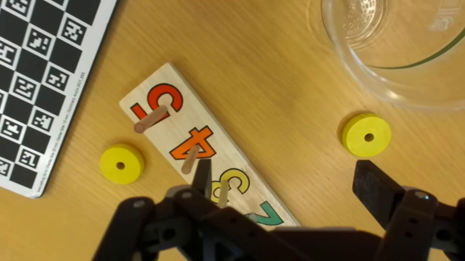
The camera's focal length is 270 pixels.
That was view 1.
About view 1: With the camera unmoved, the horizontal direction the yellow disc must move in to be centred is right.
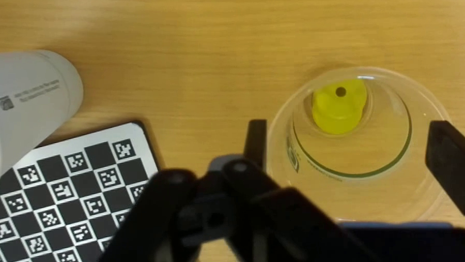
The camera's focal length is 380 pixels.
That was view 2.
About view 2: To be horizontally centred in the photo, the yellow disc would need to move left.
